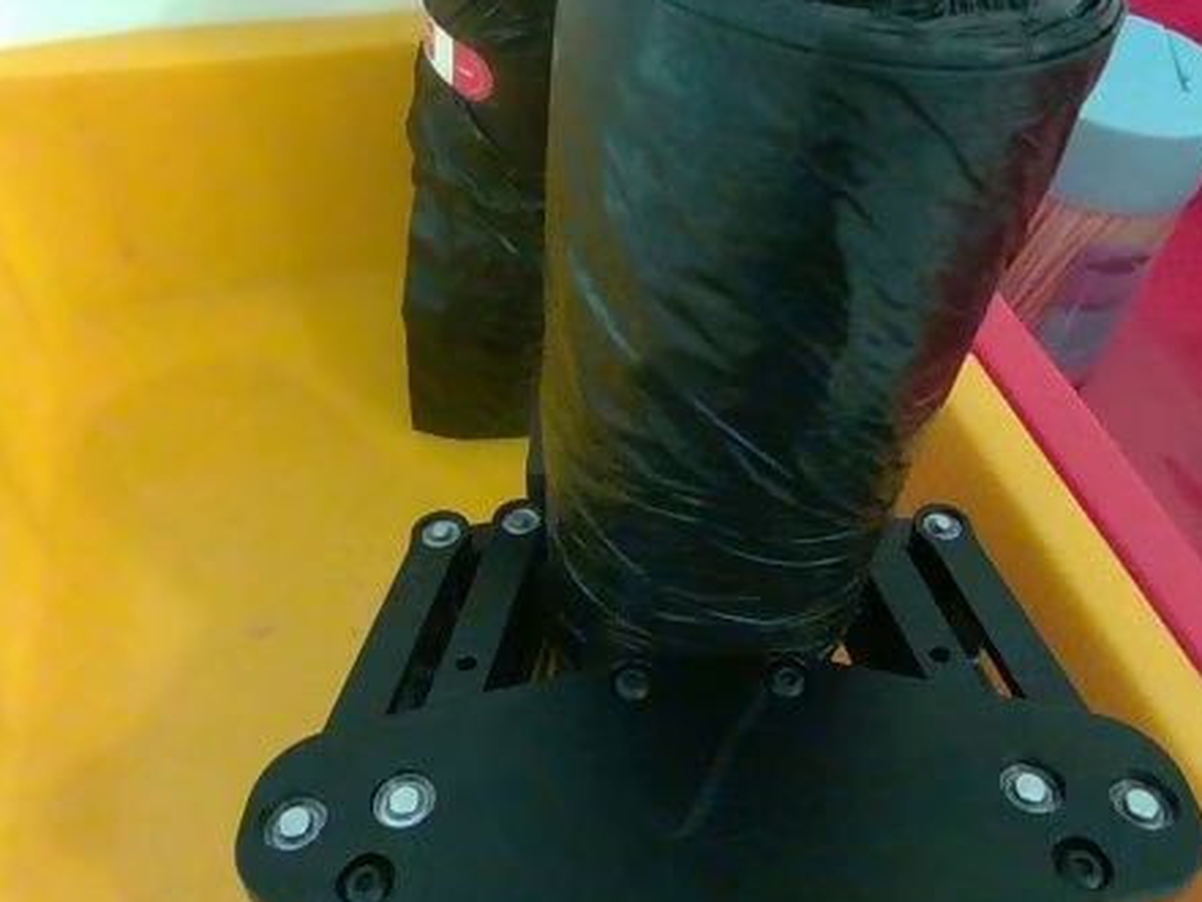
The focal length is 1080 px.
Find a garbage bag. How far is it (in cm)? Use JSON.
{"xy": [835, 34], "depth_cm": 7.1}
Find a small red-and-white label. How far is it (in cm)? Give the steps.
Pixel: (453, 61)
Endpoints: (426, 31), (490, 95)
Span in the image = sqrt((490 - 426)^2 + (95 - 31)^2) = 91 px
True span ≈ 1.7 cm
Distance = focal length * true span / span in the image = 1080 * 1.7 / 91 = 20.2 cm
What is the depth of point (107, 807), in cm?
18.5
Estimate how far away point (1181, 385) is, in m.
0.28
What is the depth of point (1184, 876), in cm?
9.4
